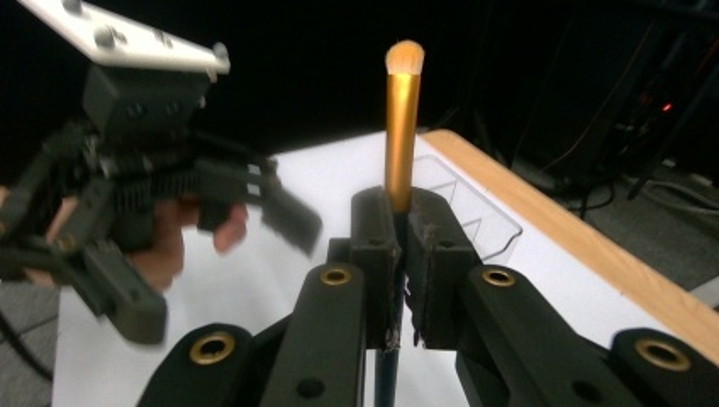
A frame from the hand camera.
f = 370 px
The gold ferrule at x=401, y=128 and pixel x=652, y=97: which is further from the camera?
Answer:
Pixel x=652, y=97.
What is the distance between the camera and pixel x=587, y=151?
Answer:
56.1 inches.
Is the camera more than 26 inches away from pixel x=104, y=333? Answer yes or no.
Answer:
No.
which one is more distant pixel x=273, y=56 or pixel x=614, y=301
Answer:
Pixel x=273, y=56.
What's the depth of pixel x=414, y=251 in this frame?
Answer:
3.4 inches.
the depth at pixel x=299, y=226?
Answer:
8.1 inches.
Now find how far the gold ferrule at x=401, y=128 is from pixel x=273, y=56.
Answer:
47.6 inches.
How far do you reckon pixel x=414, y=251 is from pixel x=652, y=97?
Answer:
79.1 inches.
